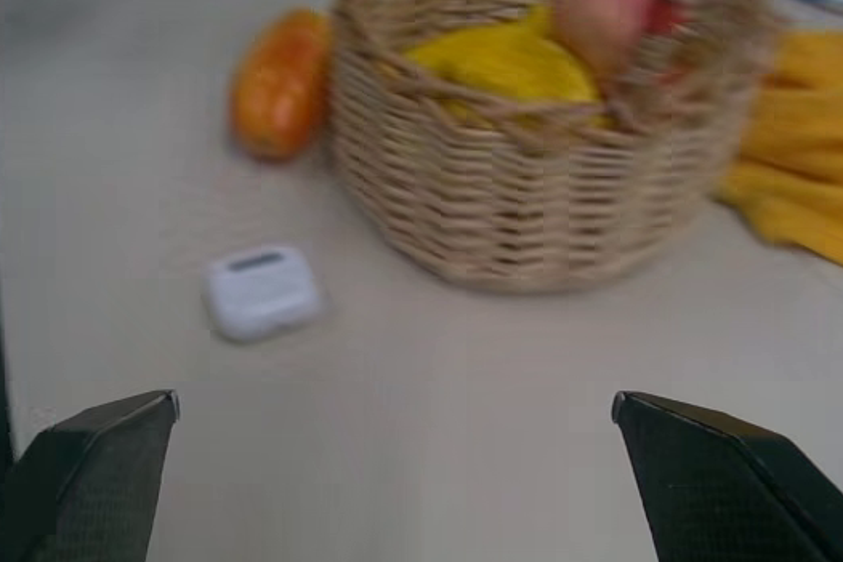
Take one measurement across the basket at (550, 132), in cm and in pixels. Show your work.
True size ≈ 18.4 cm
Edge pixels: (334, 132), (739, 132)
Size in pixels = 739 − 334 = 405 px
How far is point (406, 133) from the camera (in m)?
0.271
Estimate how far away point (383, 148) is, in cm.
28.8
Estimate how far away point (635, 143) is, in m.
0.237
